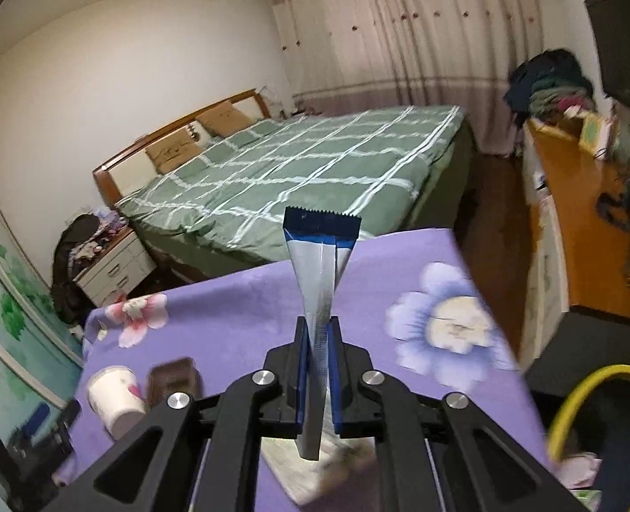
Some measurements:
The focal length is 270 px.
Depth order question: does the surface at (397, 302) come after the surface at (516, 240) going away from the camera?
No

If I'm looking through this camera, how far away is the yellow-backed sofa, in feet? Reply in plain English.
I don't see any yellow-backed sofa in this image.

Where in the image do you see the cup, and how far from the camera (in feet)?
(114, 396), 0.7 ft

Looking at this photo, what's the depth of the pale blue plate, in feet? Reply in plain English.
This image doesn't seem to have a pale blue plate in it.

